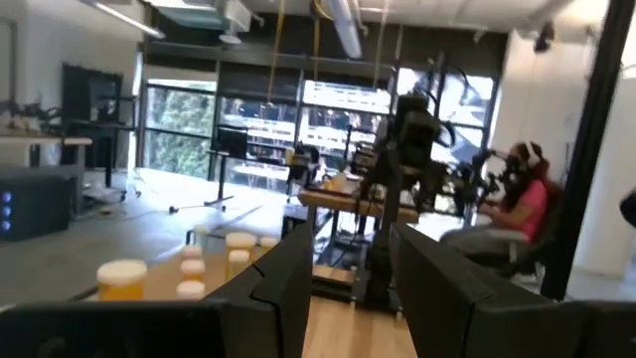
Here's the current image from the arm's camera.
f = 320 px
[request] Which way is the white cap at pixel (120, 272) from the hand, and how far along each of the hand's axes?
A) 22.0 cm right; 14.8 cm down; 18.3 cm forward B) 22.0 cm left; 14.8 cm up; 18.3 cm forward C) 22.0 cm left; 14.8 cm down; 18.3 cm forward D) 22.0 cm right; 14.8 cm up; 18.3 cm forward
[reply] C
